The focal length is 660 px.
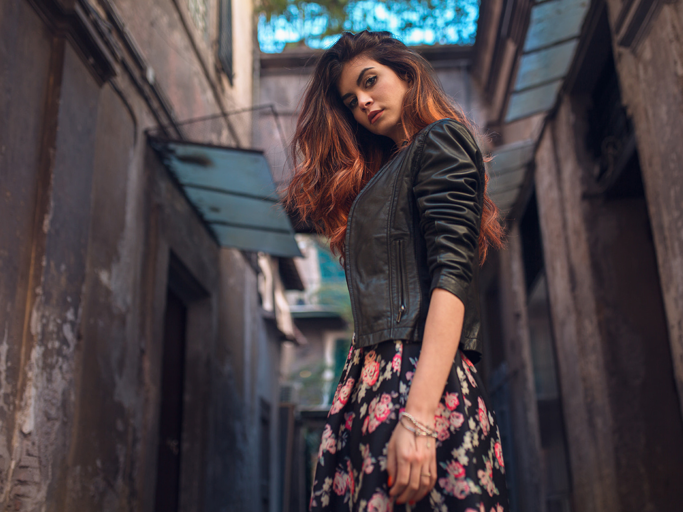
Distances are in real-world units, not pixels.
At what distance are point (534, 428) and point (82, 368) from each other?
5.21 metres

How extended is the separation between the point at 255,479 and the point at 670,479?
5836mm

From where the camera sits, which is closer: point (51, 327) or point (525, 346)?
point (51, 327)

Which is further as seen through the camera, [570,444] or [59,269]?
[570,444]

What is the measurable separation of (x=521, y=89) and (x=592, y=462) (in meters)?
3.15

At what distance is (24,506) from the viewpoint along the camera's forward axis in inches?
114

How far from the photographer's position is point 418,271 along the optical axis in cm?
149

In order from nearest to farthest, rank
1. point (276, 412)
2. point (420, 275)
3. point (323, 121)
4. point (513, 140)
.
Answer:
point (420, 275)
point (323, 121)
point (513, 140)
point (276, 412)

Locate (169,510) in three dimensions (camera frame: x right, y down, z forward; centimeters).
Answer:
(-159, 235, 612)

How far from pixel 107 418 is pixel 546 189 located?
421 cm

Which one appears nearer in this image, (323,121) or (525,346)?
(323,121)

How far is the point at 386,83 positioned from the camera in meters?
1.80

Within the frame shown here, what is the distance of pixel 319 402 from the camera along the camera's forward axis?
18927mm

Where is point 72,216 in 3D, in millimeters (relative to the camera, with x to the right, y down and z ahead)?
(-1397, -207, 3479)

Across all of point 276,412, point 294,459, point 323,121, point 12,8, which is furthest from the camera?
point 294,459

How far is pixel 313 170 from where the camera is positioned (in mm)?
1936

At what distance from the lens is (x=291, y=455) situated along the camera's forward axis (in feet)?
51.5

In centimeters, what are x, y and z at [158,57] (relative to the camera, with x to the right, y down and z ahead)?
(-144, -157, 524)

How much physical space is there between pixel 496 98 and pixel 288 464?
10062 millimetres

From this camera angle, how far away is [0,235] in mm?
2864

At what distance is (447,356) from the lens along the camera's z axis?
52.9 inches

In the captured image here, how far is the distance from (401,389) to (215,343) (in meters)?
5.75

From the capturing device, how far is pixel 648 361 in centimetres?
454
